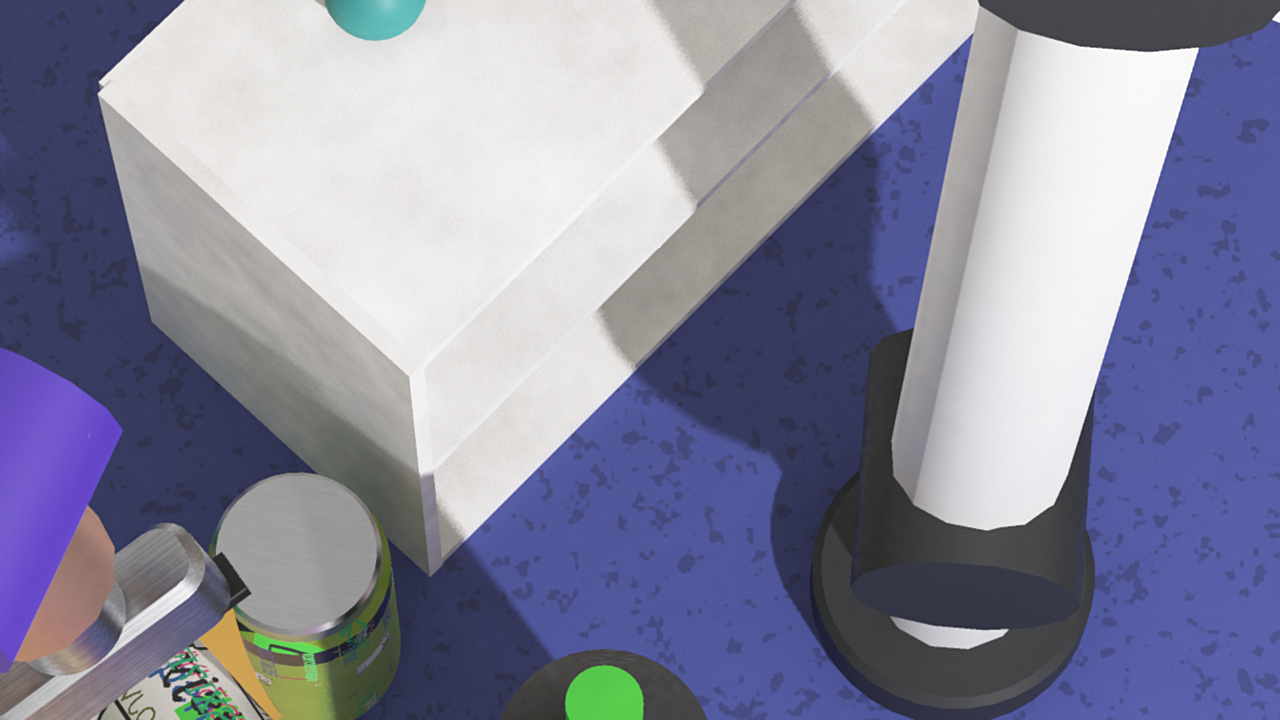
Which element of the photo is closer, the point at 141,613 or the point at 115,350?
the point at 141,613

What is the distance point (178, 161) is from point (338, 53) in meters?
0.080

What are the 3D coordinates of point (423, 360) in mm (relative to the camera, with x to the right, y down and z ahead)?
(-87, 0, 2145)

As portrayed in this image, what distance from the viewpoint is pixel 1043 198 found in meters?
1.833

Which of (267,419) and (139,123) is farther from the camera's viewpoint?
(267,419)

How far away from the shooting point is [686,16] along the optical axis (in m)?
2.194

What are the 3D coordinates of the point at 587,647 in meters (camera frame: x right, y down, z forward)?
(-0.023, 0.129, 2.397)

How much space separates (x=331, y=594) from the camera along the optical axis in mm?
2249

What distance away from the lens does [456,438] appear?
2.277 metres

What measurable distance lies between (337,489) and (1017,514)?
0.293 meters

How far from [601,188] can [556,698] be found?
0.214 m

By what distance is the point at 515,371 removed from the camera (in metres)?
2.287

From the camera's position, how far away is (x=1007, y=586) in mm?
2212

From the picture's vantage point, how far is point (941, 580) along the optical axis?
2.213 metres

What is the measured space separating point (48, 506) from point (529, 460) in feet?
1.674

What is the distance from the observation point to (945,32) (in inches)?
97.88

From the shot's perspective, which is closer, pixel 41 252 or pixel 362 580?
pixel 362 580
